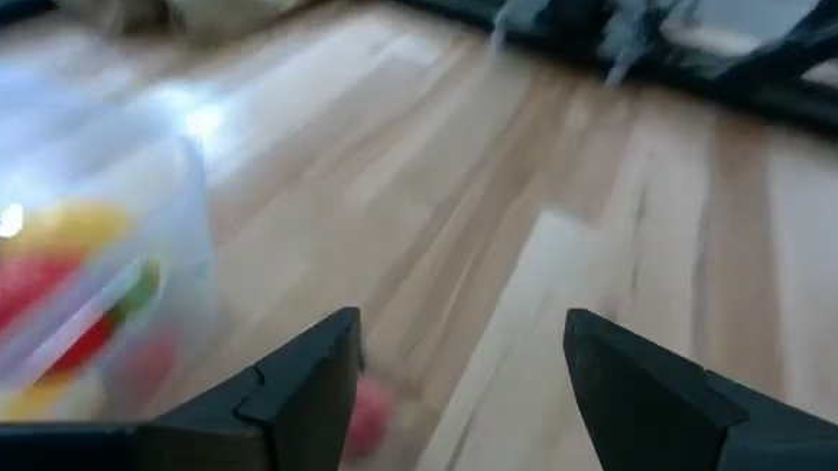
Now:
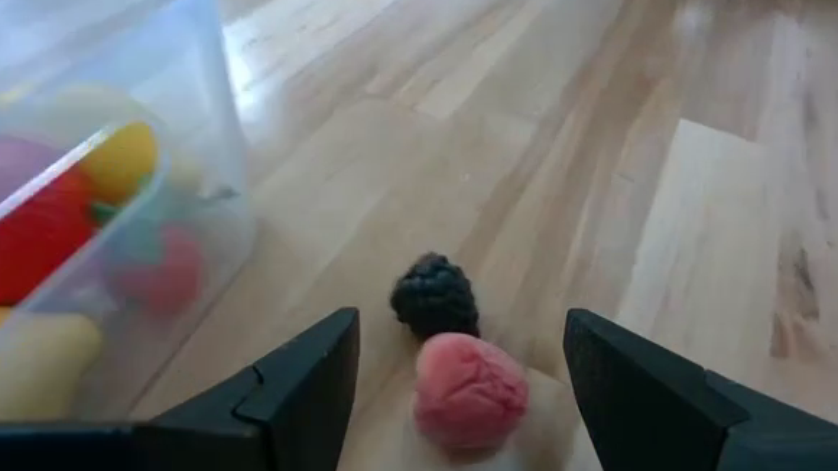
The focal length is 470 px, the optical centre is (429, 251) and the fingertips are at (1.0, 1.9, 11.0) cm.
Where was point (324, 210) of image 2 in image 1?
[261, 278]
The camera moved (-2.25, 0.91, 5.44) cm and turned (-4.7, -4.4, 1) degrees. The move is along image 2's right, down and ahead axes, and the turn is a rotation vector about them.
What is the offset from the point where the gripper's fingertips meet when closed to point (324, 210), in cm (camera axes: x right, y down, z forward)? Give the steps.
Same point in image 1: (261, 278)
Lens distortion: small
Without the rotation = (261, 278) rotated by (4.7, 4.4, -1) degrees = (301, 242)
Parallax in y = 242 - 210 = 32 px
Pixels from centre = 242 - 251 = -9 px
Depth = (focal length * move down - pixels from centre * move ahead) / parallax = (470 * 0.91 - (-9) * 5.44) / 32 = (427.7 - (-48.96)) / 32 = 476.66 / 32 = 14.9 cm
Right of the camera = (x - centre x) * depth / focal length = (324 - 429) * 14.9 / 470 = -3.3 cm
Down from the camera = (y - centre y) * depth / focal length = (210 - 251) * 14.9 / 470 = -1.3 cm
From the fingertips = (right, down, depth) - fingertips = (-3.3, -1.3, 14.9) - (1.0, 1.9, 11.0) = (-4.3, -3.2, 3.9) cm
Is that point where the fingertips would close? no
